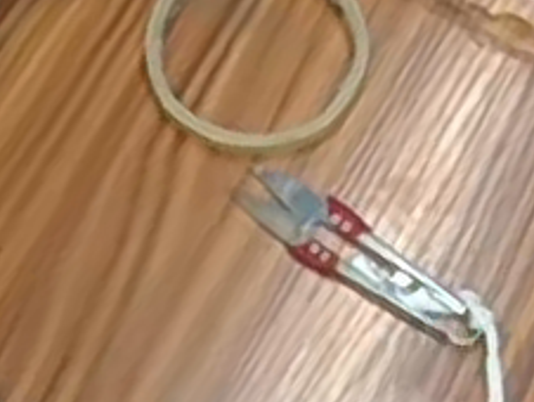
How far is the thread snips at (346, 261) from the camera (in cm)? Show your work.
Endpoints: (252, 174), (476, 342)
Actual size ≈ 10.2 cm
Apparent size = sqrt((476 - 252)^2 + (342 - 174)^2) = 280 px
Focal length ≈ 1410 px
Depth = focal length * actual size / apparent size = 1410 * 10.2 / 280 = 51.4 cm
